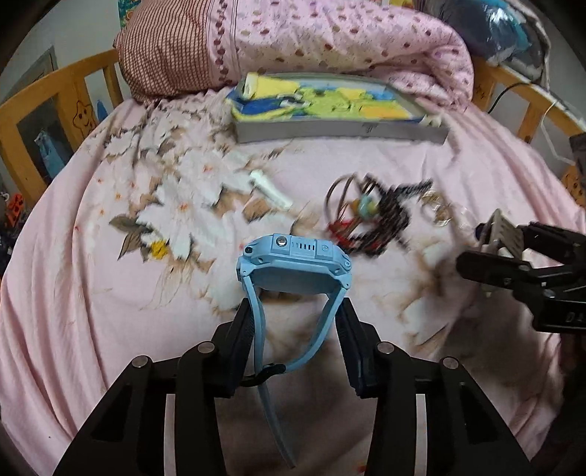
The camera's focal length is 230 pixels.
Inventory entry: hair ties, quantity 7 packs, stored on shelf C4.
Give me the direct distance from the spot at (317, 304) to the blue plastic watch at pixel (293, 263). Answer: 5.4 cm.
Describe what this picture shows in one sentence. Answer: Black gripper fingers reach toward a light blue strap-like item on a pink floral bedspread, with a colourful box, a pillow and other small items further back on a bed with a wooden frame.
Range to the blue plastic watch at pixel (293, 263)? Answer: 10.6 cm.
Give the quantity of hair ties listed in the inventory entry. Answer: 7 packs
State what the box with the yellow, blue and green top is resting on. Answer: The box is on the pink floral bedspread.
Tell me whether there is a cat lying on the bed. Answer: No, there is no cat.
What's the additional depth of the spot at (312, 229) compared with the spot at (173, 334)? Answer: 5.7 cm.
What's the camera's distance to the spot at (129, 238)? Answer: 17.4 cm.
